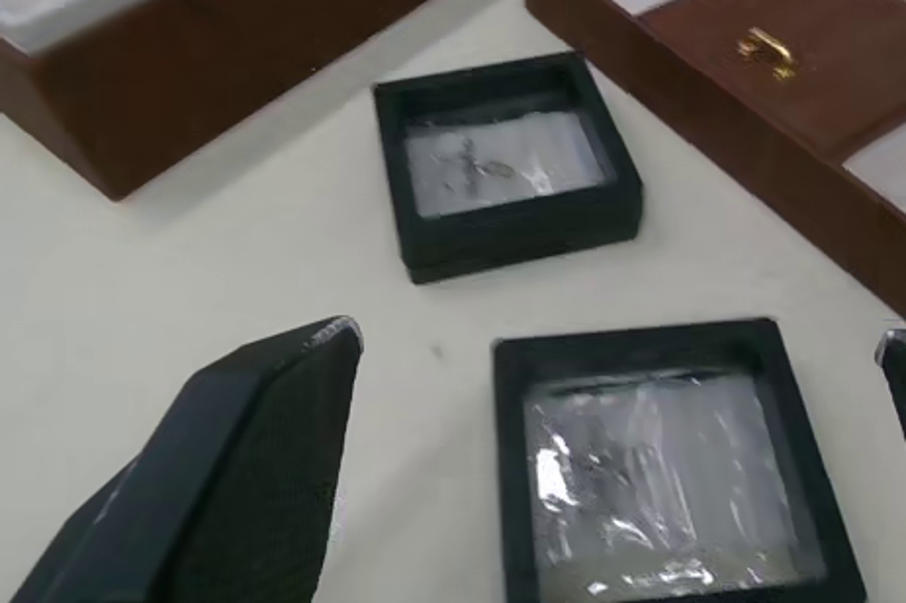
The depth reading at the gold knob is 23 cm.
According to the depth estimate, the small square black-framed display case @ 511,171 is 22 cm from the camera.
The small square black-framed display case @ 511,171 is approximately 7 cm in width.
